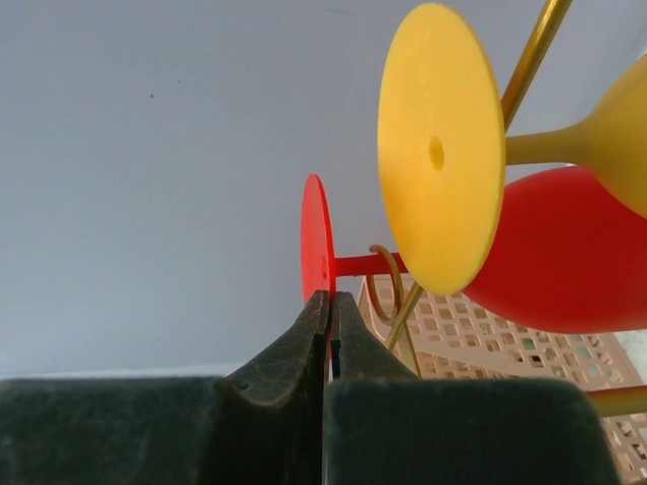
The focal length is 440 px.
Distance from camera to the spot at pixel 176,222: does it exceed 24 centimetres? yes
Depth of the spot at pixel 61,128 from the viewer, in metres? 0.454 metres
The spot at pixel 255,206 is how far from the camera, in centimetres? 56.0 centimetres
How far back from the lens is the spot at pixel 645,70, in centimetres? 11.9 centimetres
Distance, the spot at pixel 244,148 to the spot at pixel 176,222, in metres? 0.145 metres
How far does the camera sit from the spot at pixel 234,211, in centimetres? 56.2 centimetres
